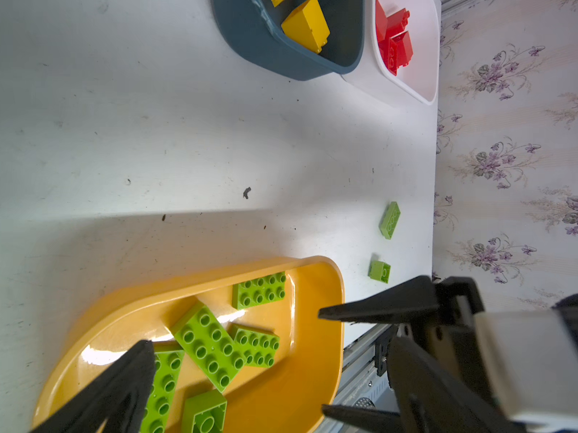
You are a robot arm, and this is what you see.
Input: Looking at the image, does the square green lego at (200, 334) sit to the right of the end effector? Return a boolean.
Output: false
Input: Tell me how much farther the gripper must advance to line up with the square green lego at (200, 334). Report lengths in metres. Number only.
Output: 0.070
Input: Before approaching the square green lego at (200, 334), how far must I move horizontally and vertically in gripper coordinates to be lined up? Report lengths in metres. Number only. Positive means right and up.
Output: [-0.060, -0.081]
